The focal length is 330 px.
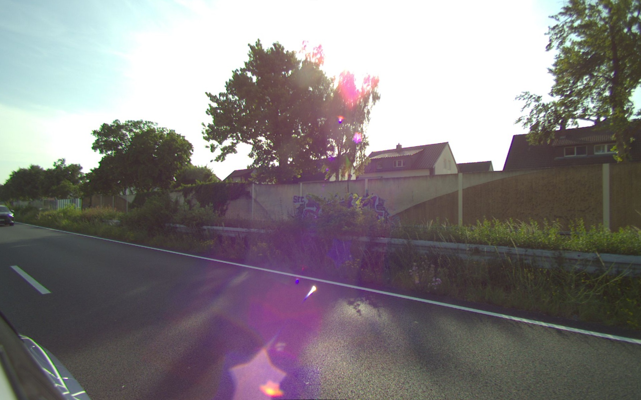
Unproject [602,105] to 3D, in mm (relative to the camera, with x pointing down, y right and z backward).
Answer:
(-4383, 13892, -16139)

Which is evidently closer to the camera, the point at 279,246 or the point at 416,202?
the point at 279,246

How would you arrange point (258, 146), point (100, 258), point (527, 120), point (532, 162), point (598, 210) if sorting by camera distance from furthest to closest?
point (532, 162) > point (258, 146) > point (527, 120) > point (598, 210) > point (100, 258)

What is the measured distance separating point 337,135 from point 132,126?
42.1 meters

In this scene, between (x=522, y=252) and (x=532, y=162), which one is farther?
(x=532, y=162)

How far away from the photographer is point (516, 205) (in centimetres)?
1632

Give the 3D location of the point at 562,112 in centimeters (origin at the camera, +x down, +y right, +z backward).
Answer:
(-511, 1506, -2030)

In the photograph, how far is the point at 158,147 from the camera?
5142 centimetres

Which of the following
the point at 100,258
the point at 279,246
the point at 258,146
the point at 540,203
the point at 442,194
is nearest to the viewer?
the point at 279,246

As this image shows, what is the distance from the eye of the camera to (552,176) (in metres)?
15.4

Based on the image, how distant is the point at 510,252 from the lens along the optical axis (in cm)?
553

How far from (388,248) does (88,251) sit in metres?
10.1

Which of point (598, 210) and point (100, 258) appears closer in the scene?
point (100, 258)

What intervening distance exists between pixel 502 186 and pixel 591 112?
17.7 ft

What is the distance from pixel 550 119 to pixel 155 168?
47.1 m

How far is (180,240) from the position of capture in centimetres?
1263

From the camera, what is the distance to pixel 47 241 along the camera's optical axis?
14.2 meters

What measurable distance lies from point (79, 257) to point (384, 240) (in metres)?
9.03

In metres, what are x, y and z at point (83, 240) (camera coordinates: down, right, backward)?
(1.80, -10.25, -14.71)

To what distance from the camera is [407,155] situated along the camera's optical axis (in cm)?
4252

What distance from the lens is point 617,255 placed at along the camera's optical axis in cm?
469

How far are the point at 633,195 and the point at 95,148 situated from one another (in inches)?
2475

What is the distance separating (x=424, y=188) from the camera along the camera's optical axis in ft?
63.7
